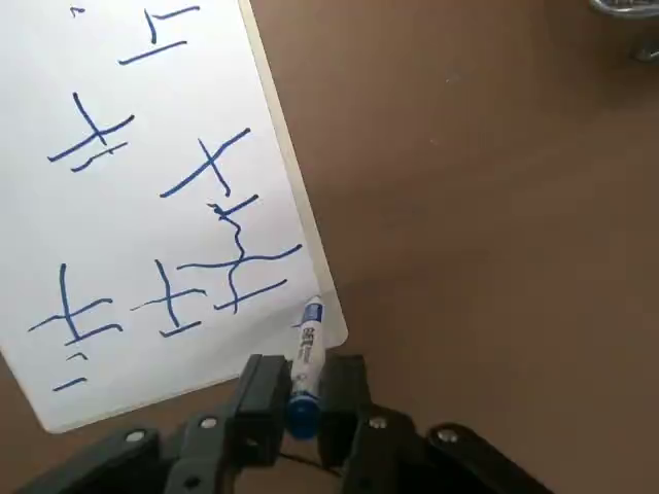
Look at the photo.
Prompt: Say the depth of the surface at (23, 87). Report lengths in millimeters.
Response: 227 mm

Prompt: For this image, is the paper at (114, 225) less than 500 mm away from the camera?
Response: yes

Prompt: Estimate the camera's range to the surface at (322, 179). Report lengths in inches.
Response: 10.3 in

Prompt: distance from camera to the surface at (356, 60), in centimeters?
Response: 24.7 cm

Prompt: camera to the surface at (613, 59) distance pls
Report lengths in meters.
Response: 0.265 m

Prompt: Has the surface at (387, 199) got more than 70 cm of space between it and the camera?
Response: no

